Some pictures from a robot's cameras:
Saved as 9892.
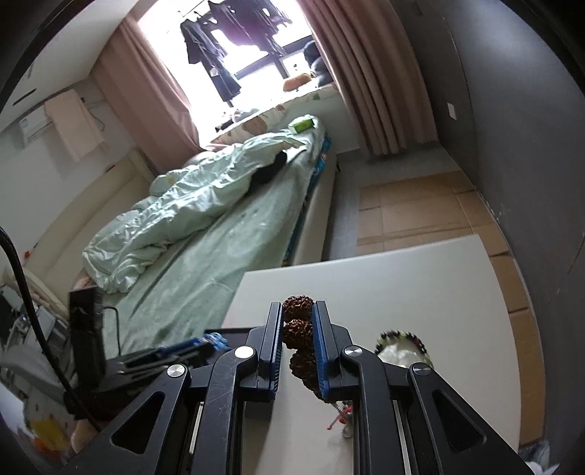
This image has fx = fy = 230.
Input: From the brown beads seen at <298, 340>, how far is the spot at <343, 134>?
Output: Approx. 1.691m.
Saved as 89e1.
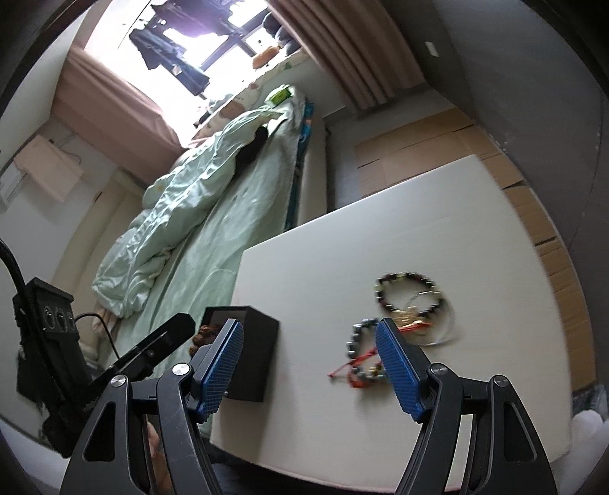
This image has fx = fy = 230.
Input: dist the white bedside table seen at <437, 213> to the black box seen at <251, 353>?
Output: Approx. 0.270m.
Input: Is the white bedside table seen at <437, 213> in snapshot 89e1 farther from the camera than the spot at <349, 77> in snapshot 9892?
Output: Nope.
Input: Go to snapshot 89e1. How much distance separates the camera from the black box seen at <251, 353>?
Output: Approx. 0.253m.
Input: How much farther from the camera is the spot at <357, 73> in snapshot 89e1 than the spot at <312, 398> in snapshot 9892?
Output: 0.835m.
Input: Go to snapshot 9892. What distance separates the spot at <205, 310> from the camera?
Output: Approx. 0.423m.
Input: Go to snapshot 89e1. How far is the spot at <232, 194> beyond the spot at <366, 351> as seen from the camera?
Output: Approx. 0.459m.
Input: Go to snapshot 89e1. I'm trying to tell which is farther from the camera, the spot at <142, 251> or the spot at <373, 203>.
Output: The spot at <142, 251>.
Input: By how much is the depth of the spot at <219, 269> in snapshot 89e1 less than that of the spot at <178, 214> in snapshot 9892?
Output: 0.276m.
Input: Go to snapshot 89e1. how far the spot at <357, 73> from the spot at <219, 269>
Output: Approx. 1.389m.
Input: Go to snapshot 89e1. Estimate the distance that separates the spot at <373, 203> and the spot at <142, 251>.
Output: Approx. 0.961m.
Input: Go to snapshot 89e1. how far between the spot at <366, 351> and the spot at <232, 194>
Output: Approx. 0.615m.
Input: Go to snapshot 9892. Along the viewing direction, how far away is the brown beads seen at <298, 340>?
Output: Approx. 0.103m.
